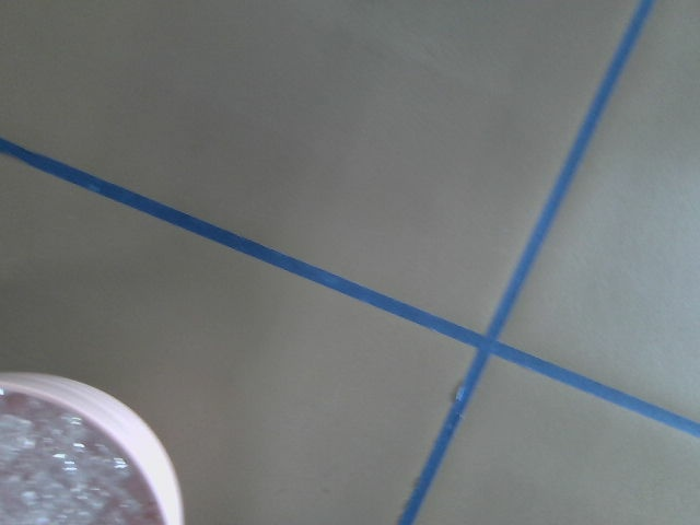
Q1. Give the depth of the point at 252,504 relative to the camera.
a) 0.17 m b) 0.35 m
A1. b) 0.35 m

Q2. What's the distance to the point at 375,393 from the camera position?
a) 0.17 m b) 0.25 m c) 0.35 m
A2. c) 0.35 m

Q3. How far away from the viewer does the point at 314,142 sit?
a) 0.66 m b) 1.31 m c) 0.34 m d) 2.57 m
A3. c) 0.34 m

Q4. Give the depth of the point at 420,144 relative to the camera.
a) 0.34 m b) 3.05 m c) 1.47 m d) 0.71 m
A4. a) 0.34 m

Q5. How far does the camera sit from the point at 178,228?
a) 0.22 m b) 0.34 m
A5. b) 0.34 m

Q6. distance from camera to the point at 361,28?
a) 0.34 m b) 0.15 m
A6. a) 0.34 m

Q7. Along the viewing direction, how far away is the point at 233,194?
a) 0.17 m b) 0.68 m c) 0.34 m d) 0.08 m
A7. c) 0.34 m

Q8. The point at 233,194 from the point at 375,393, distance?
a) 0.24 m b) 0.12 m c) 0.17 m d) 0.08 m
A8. c) 0.17 m

